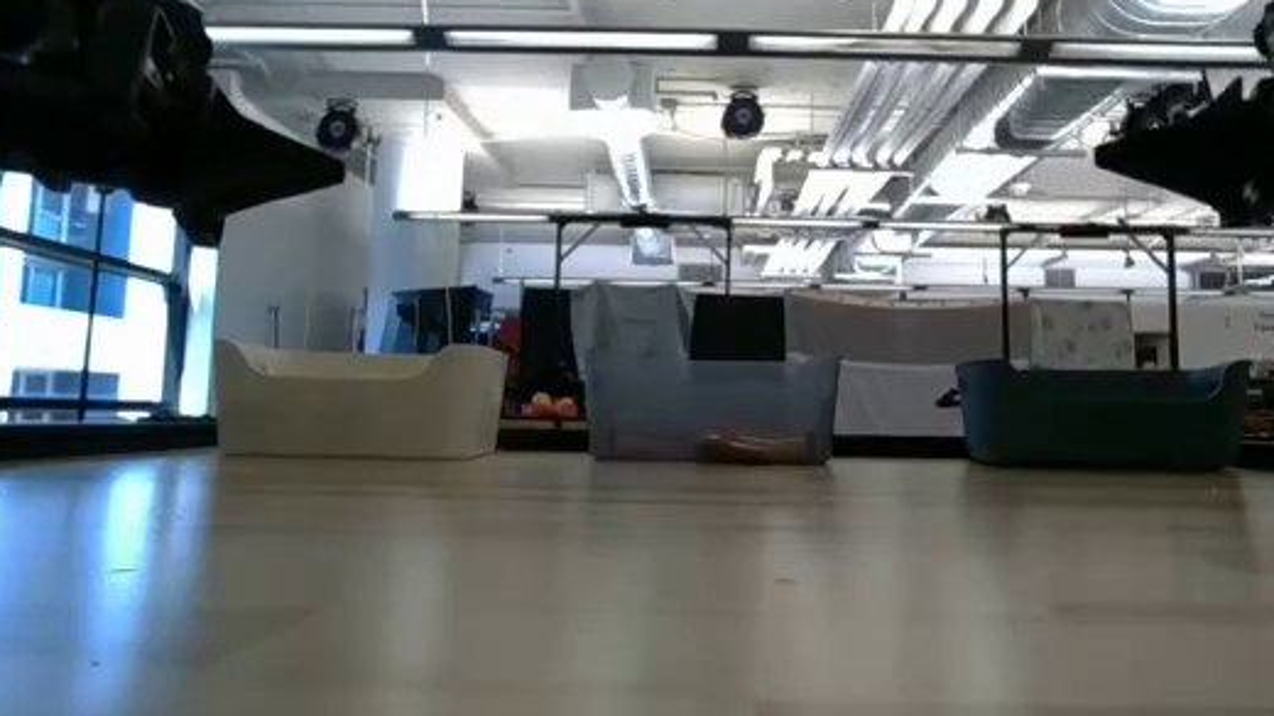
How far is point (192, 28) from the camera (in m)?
0.448
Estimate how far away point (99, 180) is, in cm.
41.6
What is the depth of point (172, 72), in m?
0.451
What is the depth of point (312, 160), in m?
0.449
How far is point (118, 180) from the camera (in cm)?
41.5
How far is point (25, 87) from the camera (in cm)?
39.2
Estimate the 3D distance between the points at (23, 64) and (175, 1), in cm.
7.8
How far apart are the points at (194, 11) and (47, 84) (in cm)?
8.2
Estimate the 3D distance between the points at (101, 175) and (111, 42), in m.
0.093
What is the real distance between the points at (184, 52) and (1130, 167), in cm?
54.8
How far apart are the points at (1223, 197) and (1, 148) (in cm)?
65.1
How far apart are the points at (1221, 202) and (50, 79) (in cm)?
63.3
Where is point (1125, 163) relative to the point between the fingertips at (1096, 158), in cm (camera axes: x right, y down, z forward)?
1.0, 0.6, -1.5
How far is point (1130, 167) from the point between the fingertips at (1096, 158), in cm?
2.2
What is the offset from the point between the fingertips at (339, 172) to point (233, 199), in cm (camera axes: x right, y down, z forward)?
-5.1, 1.8, -1.7
